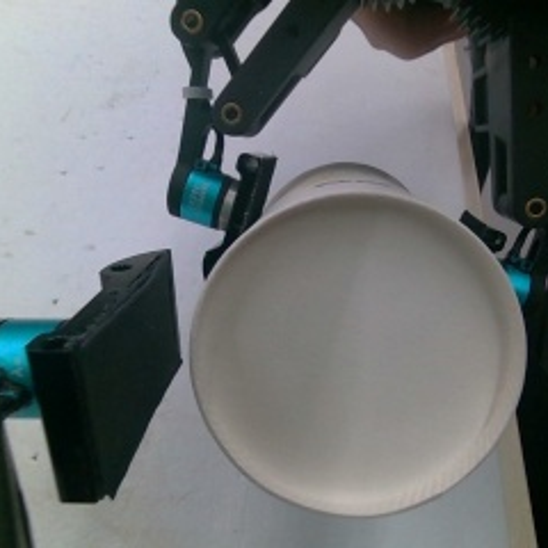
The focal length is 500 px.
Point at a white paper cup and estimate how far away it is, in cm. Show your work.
Pixel: (359, 348)
Edges: (248, 473), (467, 231)
Apparent size = √((467 - 248)² + (473 - 231)²) = 326 px
Real size ≈ 5.5 cm
Depth = focal length × real size / apparent size = 500 × 5.5 / 326 = 8.4 cm
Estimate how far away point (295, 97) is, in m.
0.32
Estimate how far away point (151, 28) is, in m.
0.35
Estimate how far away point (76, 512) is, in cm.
17.9
